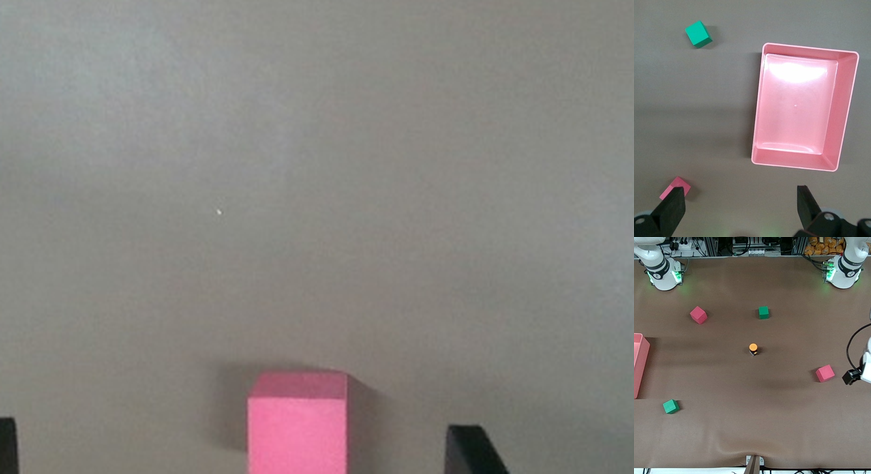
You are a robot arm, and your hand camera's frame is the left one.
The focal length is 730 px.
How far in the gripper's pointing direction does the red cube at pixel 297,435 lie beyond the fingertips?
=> 266 mm
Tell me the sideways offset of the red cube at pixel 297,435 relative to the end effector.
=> right: 22 mm
